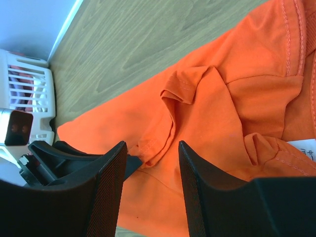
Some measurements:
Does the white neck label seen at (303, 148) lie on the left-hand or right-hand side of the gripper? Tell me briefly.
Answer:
Right, that's it.
